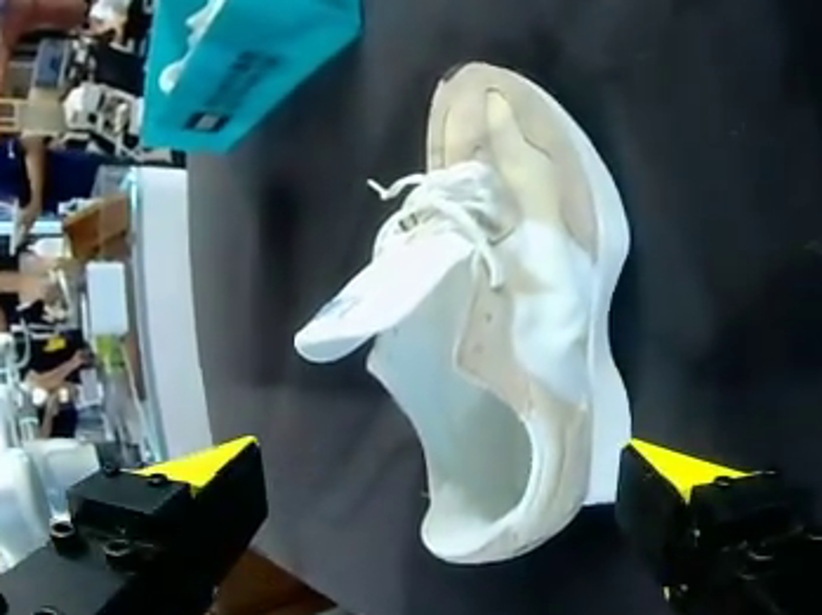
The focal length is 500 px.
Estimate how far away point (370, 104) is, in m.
0.441
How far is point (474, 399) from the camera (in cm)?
25.7
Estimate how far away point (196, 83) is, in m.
0.482
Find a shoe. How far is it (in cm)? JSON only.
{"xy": [516, 314], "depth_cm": 22.8}
